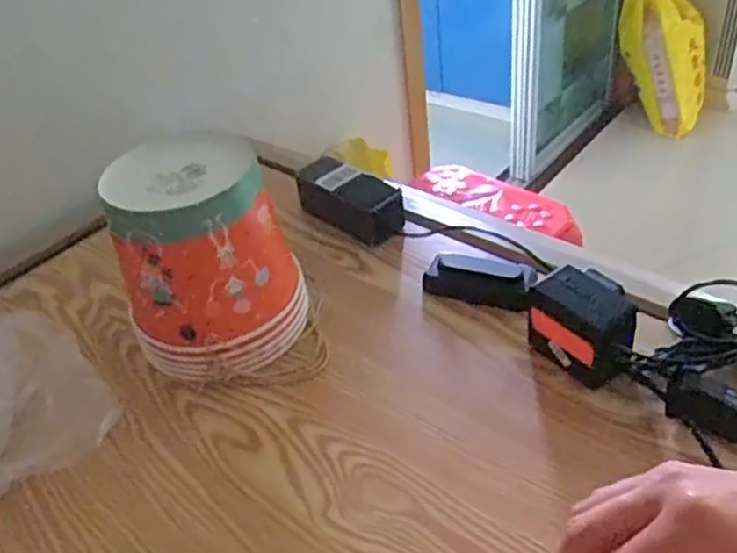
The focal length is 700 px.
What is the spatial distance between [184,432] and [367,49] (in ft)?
3.19

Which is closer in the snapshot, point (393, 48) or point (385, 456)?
point (385, 456)

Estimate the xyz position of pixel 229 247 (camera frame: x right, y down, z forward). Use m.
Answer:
(-0.111, -0.024, 0.561)

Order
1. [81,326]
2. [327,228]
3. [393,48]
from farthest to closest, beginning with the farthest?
[393,48]
[327,228]
[81,326]

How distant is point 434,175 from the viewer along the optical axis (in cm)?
114.4

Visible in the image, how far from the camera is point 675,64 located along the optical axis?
207.2 cm

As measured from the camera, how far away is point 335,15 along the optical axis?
51.33 inches

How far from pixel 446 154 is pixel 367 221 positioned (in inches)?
70.23

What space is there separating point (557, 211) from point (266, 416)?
63.8 centimetres

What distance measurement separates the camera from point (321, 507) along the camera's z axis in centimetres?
50.7

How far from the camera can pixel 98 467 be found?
1.823 feet

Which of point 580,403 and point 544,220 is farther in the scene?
point 544,220

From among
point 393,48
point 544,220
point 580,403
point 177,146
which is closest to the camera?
point 580,403

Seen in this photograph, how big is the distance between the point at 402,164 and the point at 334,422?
3.189ft

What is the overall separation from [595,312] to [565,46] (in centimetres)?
167.8

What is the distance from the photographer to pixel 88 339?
69.2 cm

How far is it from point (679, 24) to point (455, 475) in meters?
1.92

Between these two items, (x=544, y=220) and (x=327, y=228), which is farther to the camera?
(x=544, y=220)

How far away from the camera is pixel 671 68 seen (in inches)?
82.37

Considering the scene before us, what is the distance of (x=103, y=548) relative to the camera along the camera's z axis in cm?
50.2

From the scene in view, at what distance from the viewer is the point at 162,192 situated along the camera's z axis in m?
0.57

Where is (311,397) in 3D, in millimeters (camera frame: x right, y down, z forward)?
(-48, 102, 591)

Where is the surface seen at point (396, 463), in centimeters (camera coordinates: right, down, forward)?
(2.1, 14.2, 53.0)
